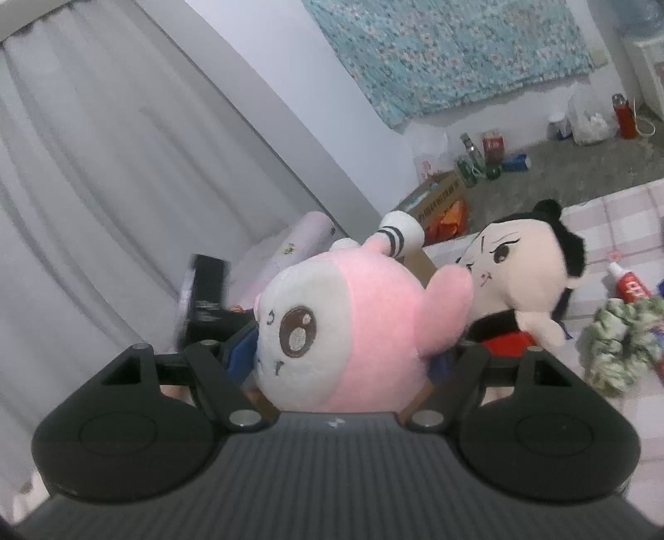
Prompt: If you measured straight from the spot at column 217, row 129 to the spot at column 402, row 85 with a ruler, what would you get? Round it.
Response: The direct distance between the spot at column 217, row 129 and the spot at column 402, row 85 works out to 97 centimeters.

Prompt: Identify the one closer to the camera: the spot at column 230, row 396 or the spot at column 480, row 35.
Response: For the spot at column 230, row 396 versus the spot at column 480, row 35, closer to the camera is the spot at column 230, row 396.

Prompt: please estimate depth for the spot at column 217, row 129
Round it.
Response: The spot at column 217, row 129 is at a depth of 133 centimeters.

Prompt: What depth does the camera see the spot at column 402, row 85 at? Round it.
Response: The depth of the spot at column 402, row 85 is 142 centimeters.

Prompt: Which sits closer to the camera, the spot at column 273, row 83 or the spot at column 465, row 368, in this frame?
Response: Of the spot at column 273, row 83 and the spot at column 465, row 368, the shallower in depth is the spot at column 465, row 368.

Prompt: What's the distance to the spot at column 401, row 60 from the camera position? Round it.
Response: The image puts the spot at column 401, row 60 at a depth of 131 centimeters.

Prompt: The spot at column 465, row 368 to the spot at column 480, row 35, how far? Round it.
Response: A straight line from the spot at column 465, row 368 to the spot at column 480, row 35 would be 154 centimeters long.

